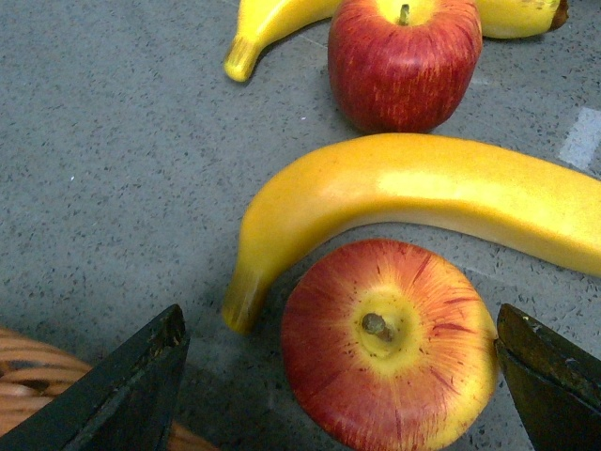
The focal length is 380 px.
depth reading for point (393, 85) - 0.15 m
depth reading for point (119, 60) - 0.25 m
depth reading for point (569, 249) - 0.15 m
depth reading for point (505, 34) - 0.22 m
